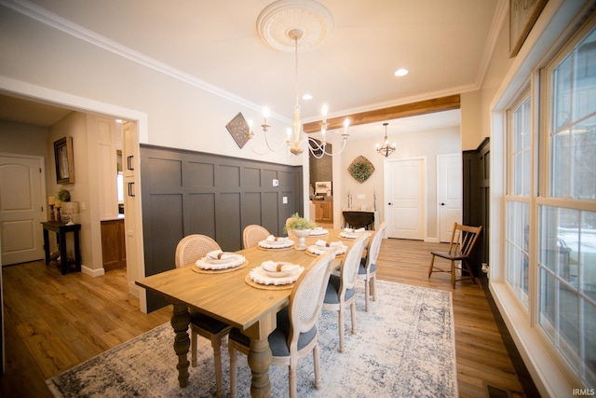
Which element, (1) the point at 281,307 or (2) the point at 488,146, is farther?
(2) the point at 488,146

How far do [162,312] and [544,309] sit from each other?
10.6ft

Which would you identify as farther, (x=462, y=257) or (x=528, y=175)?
(x=462, y=257)

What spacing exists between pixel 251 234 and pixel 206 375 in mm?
1257

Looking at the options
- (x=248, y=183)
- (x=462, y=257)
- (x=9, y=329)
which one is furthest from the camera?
(x=248, y=183)

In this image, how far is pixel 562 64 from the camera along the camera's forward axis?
122 centimetres

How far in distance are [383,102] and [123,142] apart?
373 centimetres

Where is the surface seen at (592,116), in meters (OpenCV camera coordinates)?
(1.23, -0.34, 0.96)

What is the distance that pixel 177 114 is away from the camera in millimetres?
2779

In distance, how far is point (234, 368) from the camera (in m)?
1.38

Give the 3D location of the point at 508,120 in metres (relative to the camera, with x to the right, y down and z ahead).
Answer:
(1.95, -0.72, 2.12)

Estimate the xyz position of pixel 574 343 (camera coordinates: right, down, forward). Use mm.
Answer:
(1306, 683, 1087)

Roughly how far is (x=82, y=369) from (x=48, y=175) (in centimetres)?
493

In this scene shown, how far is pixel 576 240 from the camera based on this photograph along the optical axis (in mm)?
1074

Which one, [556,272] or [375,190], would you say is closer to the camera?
[556,272]

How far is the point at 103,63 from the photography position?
85.7 inches

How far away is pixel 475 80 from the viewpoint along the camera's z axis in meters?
3.06

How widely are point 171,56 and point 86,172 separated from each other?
2.64 m

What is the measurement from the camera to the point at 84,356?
5.98 feet

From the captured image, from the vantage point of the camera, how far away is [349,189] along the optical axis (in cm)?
664

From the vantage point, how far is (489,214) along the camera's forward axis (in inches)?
94.3

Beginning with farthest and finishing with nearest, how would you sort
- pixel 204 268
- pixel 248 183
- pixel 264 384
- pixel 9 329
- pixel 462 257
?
pixel 248 183
pixel 462 257
pixel 9 329
pixel 204 268
pixel 264 384

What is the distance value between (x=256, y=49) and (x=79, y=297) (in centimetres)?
359
